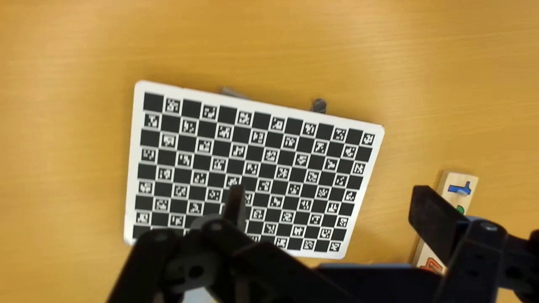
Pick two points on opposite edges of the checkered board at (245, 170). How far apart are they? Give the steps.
Physical span ~ 29.9 cm
Edge pixels: (129, 161), (368, 180)
Apparent span = sqrt((368 - 129)**2 + (180 - 161)**2) = 240 px
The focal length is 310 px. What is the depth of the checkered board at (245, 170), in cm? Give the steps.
Distance = focal length * physical span / apparent span = 310 * 29.9 / 240 = 38.6 cm
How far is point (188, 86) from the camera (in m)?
0.355
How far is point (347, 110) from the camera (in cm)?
39.7
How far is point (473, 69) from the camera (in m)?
0.413
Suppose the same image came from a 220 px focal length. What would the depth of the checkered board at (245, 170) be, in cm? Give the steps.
Distance = focal length * physical span / apparent span = 220 * 29.9 / 240 = 27.4 cm
